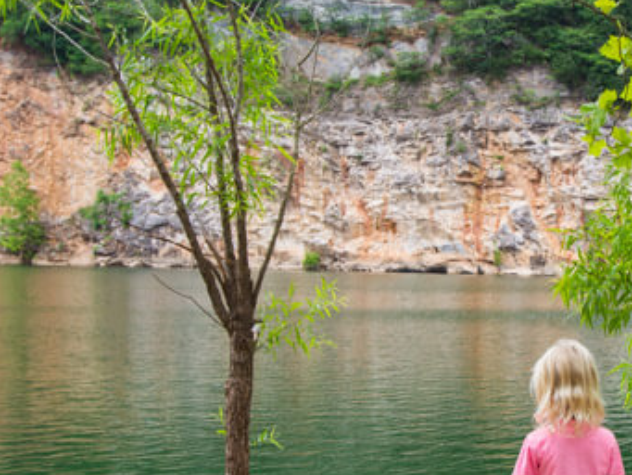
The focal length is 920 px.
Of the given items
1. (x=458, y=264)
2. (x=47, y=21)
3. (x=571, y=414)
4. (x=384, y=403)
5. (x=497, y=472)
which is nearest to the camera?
(x=571, y=414)

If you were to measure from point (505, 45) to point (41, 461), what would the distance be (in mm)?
62492

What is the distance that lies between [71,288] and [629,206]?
154 feet

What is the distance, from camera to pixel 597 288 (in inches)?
229

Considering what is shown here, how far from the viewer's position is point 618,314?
586cm

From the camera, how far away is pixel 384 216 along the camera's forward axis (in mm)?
70741

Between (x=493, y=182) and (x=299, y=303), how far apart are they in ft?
211

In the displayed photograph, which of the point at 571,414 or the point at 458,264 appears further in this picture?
the point at 458,264

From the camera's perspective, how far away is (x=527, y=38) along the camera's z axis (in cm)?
7115

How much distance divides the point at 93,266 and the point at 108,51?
70178mm

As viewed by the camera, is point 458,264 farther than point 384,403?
Yes

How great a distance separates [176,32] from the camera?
6.18 metres

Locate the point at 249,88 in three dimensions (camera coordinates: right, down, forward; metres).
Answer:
(-0.42, -0.98, 6.34)

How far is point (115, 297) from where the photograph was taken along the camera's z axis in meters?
45.0

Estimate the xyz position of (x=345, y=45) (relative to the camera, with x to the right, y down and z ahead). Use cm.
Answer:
(252, -1510, 7442)

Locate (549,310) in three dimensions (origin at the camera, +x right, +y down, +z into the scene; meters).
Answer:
(10.24, 3.21, 39.57)

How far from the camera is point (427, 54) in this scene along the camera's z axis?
74089 mm

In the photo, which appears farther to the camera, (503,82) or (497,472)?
(503,82)

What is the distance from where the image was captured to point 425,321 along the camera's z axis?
1374 inches

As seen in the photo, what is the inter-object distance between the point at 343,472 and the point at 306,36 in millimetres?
58595

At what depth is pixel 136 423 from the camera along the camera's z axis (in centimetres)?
1754

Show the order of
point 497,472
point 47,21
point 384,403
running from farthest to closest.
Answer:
point 384,403
point 497,472
point 47,21

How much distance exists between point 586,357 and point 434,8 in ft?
245
